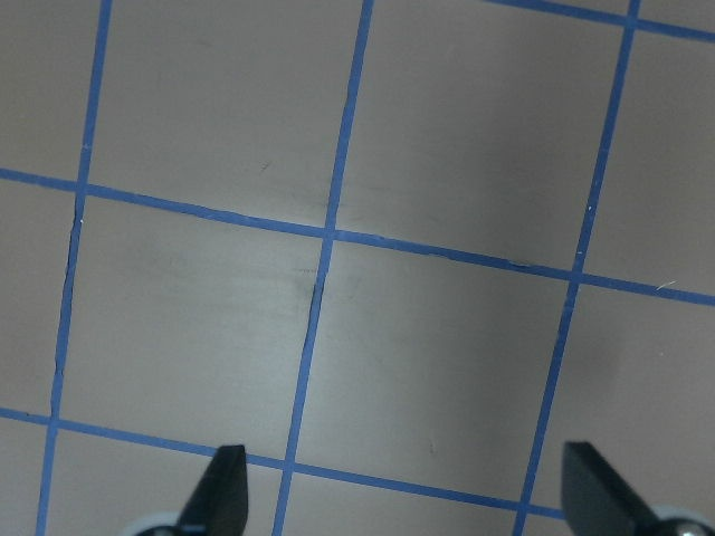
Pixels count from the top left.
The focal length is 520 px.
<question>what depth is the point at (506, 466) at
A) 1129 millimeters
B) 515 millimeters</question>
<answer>B</answer>
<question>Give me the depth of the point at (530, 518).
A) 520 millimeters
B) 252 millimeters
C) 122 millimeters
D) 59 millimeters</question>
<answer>A</answer>
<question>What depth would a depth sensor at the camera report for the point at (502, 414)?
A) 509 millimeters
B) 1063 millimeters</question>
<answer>A</answer>
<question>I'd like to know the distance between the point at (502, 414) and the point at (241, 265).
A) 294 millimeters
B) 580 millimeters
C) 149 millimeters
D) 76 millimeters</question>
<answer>A</answer>
